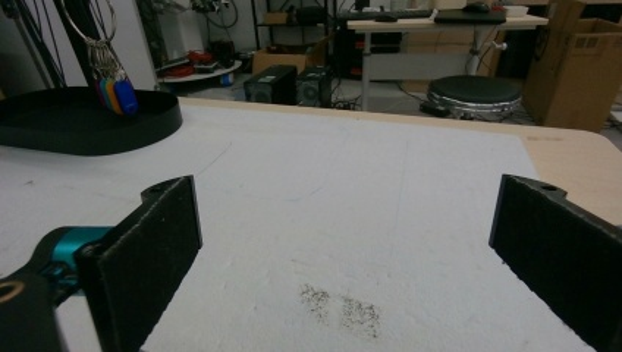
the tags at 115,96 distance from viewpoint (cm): 45
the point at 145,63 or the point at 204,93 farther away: point at 204,93
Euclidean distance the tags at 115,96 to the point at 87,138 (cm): 11
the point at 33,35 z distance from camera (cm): 127
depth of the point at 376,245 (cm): 23
